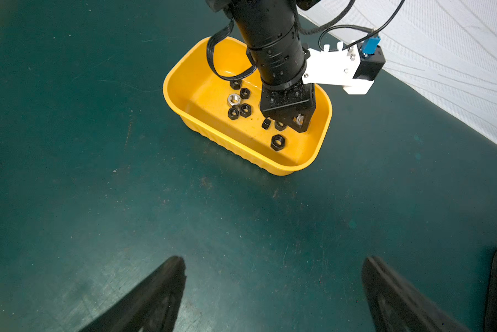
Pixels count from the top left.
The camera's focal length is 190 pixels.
**Question:** am I lined up on the black nuts located at x=245, y=110 to within 30 millimeters
Format: JSON
**Answer:** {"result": false}

**Question:** How far am I from the storage box located at x=232, y=145, measured at the fingertips? (Unit: mm) Format: JSON
**Answer:** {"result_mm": 209}

**Question:** The black nuts located at x=245, y=110 — how far ahead of the fingertips along the approach axis? (Unit: mm) Format: JSON
**Answer:** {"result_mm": 299}

